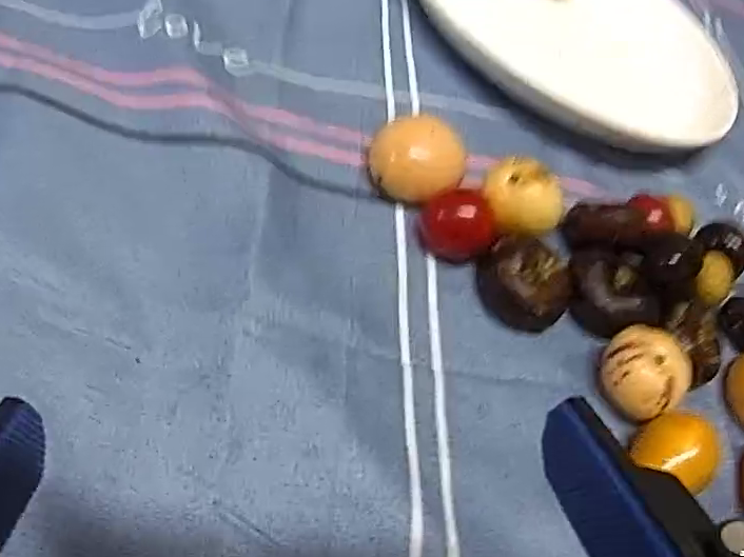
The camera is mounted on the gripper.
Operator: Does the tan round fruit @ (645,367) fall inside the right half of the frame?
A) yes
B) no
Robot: A
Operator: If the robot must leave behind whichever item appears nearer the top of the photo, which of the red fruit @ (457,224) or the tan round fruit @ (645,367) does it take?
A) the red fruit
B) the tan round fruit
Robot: B
